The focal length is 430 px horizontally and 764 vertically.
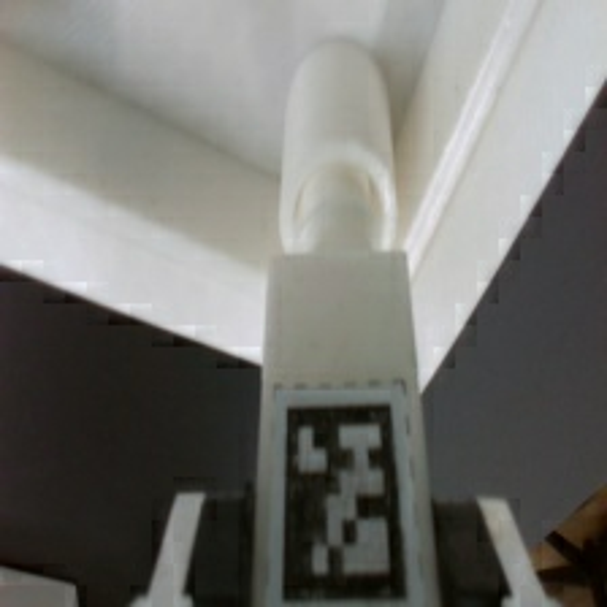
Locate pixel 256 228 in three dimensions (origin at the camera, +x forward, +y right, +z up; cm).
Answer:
(13.1, -1.6, 1.2)

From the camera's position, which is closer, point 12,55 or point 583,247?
point 12,55

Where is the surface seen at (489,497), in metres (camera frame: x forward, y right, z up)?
(0.248, 0.105, -0.065)

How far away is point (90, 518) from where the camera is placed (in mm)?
276

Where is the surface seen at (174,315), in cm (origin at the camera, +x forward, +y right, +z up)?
(13.7, -4.2, -0.3)

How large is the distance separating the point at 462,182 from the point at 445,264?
0.017 m

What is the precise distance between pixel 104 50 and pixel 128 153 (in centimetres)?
1.8

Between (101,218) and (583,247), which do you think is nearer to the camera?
(101,218)

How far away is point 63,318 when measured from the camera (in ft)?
0.611

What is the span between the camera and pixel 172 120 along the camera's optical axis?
13.4 centimetres

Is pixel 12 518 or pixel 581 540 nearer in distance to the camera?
pixel 12 518

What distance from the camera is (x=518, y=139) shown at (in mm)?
103

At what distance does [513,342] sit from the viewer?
0.185 meters

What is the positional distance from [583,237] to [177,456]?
20.0 centimetres

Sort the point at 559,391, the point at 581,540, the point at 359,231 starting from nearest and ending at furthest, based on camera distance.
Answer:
the point at 359,231 < the point at 559,391 < the point at 581,540

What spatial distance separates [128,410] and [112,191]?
0.116m

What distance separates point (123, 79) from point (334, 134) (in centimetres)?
6.7

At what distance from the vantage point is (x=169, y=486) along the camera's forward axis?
25.3cm

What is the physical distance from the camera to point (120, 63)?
0.412 ft

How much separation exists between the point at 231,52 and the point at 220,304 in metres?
0.042

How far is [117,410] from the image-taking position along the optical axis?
0.218 metres

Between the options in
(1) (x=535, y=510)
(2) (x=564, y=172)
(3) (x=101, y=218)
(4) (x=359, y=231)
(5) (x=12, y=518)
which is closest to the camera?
(4) (x=359, y=231)

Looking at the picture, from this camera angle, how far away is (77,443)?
234 mm
